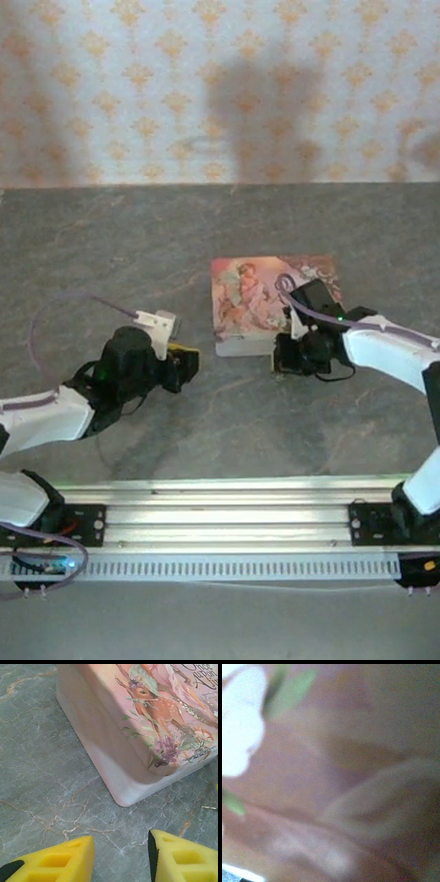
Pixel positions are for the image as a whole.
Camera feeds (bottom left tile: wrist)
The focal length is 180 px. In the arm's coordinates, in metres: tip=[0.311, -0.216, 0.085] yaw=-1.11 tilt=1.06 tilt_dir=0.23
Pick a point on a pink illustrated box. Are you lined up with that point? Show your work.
Pink illustrated box: at (157, 718)
Going straight down, the gripper lands at: (90, 856)
Gap right in the picture ≈ 0.023 m
Gap up in the picture ≈ 0.081 m
Picture right, in the arm's axes = (cos(yaw), sin(yaw)) = (cos(-1.11), sin(-1.11)) = (0.445, -0.896)
Picture up, in the arm's axes = (-sin(yaw), cos(yaw)) = (0.896, 0.445)
Move = gap right × picture right + gap up × picture up = 0.023 × (0.445, -0.896) + 0.081 × (0.896, 0.445) = (0.083, 0.015) m
Goal = tip + move = (0.311, -0.216) + (0.083, 0.015) = (0.394, -0.201) m
Distance to move = √(0.083² + 0.015²) = 0.084 m
Lined up (within 0.02 m)? 0.084 ≥ 0.02, so no
